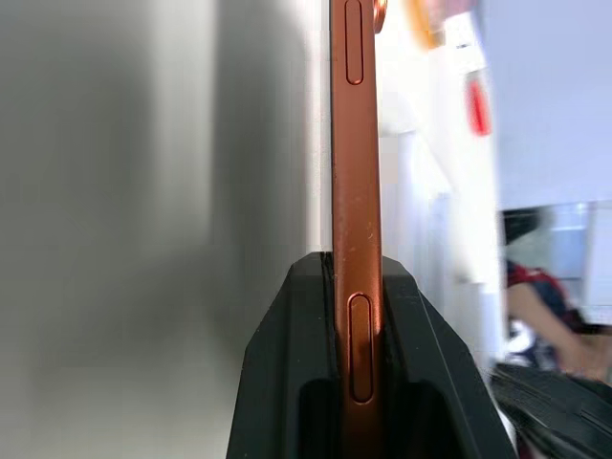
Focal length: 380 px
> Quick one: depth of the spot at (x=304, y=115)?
around 16 centimetres
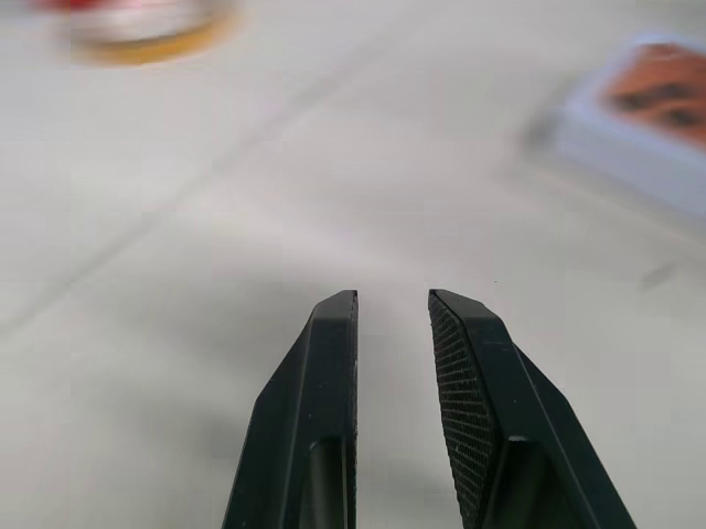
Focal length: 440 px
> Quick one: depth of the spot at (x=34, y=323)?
around 17 centimetres
